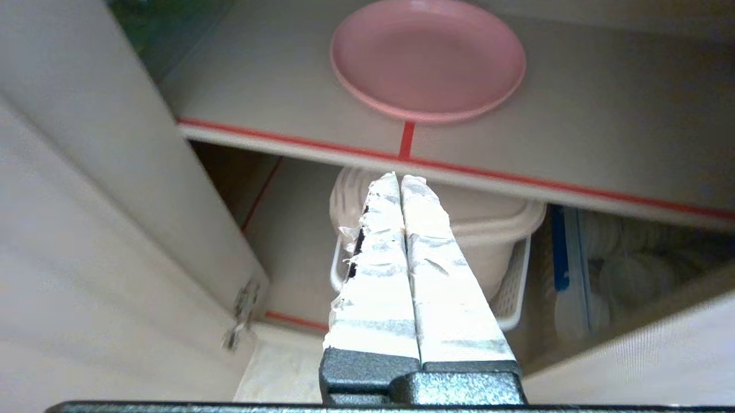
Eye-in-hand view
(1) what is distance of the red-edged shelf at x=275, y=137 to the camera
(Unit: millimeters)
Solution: 354
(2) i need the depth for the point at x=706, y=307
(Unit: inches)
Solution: 7.7
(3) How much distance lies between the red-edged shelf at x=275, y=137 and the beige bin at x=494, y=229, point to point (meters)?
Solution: 0.248
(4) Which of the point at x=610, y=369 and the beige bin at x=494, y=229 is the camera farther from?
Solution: beige bin at x=494, y=229
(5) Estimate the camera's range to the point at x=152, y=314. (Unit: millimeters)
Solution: 373
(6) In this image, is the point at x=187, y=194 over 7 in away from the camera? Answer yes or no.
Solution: yes
